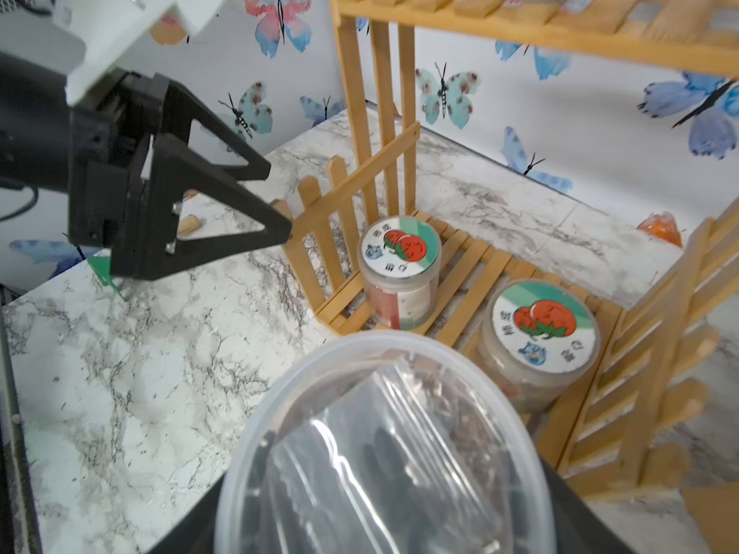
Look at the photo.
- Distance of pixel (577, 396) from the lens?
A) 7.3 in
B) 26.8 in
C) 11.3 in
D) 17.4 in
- C)
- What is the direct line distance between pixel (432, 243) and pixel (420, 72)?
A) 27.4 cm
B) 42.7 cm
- B)
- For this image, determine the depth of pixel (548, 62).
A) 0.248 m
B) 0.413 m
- B)
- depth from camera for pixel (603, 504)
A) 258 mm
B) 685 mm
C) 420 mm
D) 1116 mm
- A)
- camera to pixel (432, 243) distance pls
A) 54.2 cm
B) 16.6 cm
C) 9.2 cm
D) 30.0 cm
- D)
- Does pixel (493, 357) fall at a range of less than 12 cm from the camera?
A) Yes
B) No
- B)
